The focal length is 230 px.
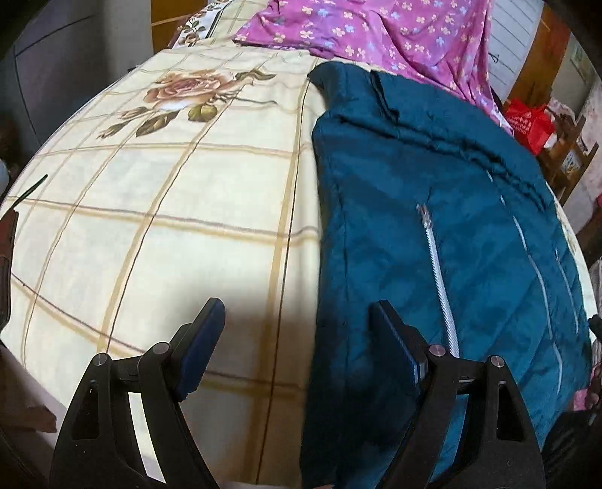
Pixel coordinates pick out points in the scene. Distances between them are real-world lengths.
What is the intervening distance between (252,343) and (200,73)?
0.49 meters

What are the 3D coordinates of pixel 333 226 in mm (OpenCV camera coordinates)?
(23, -13, 147)

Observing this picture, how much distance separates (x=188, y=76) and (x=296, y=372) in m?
0.51

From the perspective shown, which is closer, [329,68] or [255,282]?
[255,282]

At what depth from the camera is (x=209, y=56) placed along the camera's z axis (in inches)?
15.66

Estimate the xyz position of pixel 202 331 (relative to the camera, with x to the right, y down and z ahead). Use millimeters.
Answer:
(-38, 34, 82)

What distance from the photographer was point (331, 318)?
0.12 m

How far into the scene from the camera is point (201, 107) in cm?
25.8

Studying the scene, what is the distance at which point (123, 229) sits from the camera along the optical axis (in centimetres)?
14.8

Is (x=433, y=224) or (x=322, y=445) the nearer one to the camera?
(x=322, y=445)

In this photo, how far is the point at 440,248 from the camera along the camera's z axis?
6.09 inches

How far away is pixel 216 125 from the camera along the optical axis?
9.20 inches

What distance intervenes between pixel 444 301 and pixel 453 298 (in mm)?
10

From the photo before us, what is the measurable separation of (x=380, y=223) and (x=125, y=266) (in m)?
0.19

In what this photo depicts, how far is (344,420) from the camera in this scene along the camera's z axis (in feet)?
0.29

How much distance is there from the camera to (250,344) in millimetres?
124

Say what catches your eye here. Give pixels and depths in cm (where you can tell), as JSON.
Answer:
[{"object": "jacket", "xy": [432, 233], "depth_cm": 16.1}, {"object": "bag", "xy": [529, 122]}, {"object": "quilt", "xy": [376, 34]}, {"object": "bedsheet", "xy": [169, 225], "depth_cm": 15.7}]

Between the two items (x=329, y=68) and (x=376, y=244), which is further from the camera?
(x=329, y=68)
